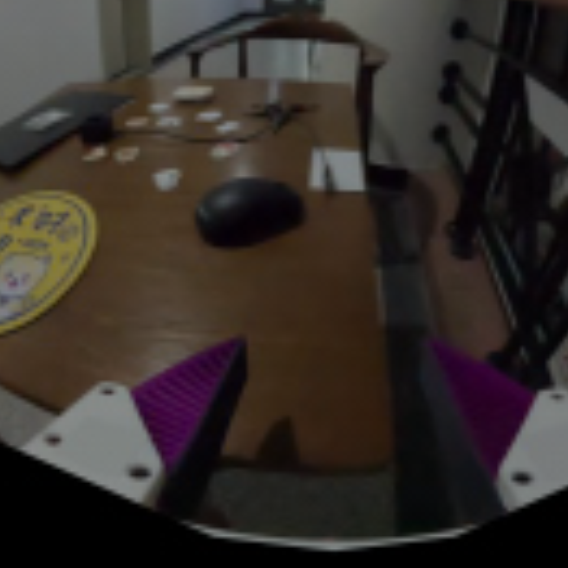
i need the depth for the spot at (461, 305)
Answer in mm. 1121 mm
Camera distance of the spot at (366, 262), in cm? 33.0 cm
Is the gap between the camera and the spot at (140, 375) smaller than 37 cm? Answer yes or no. yes
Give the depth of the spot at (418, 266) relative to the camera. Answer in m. 1.282 m
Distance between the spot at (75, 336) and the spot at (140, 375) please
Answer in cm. 6.9 cm
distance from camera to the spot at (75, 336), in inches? 10.5 in
